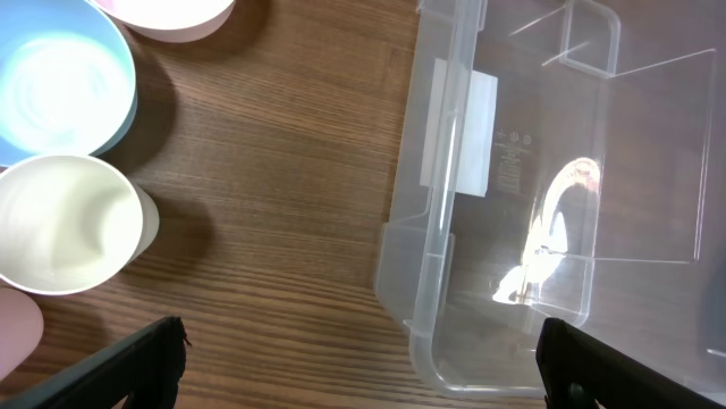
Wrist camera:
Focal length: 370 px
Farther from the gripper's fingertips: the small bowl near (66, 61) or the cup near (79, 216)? The small bowl.
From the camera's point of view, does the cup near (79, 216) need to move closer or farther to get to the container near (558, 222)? Farther.
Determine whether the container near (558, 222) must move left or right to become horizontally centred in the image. Left.
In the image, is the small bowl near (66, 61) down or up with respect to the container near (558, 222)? Up.
